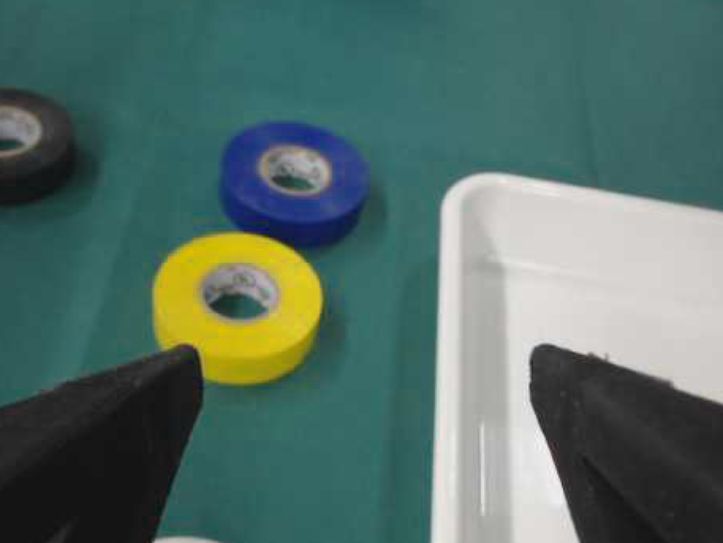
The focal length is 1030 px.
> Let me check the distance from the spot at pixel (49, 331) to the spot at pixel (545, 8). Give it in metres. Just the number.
0.394
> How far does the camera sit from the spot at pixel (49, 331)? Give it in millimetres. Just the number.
439
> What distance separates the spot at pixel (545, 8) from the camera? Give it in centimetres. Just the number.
67.2
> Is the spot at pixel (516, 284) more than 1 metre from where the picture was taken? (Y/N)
N
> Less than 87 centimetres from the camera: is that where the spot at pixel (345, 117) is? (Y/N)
Y
